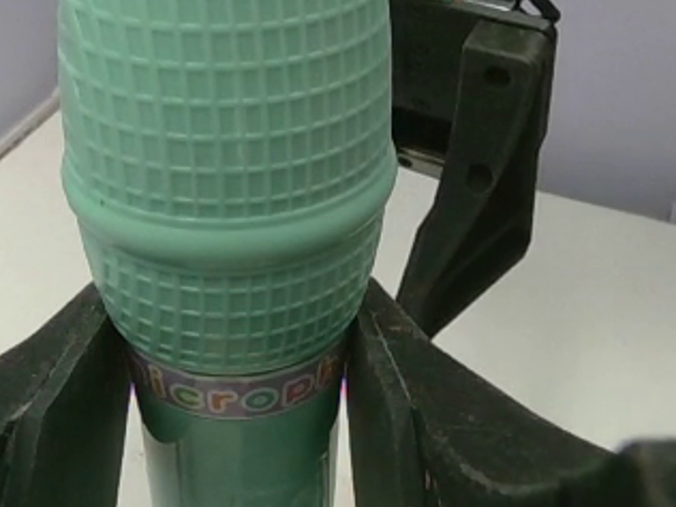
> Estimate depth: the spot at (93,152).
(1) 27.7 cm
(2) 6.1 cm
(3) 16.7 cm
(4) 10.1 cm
4
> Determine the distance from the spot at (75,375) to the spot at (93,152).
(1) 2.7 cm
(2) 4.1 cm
1
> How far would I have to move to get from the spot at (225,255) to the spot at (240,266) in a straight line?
0.3 cm.
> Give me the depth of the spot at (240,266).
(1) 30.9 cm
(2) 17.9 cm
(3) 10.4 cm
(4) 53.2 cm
3
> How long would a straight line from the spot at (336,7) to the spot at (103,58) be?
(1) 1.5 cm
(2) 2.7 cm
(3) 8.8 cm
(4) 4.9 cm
2
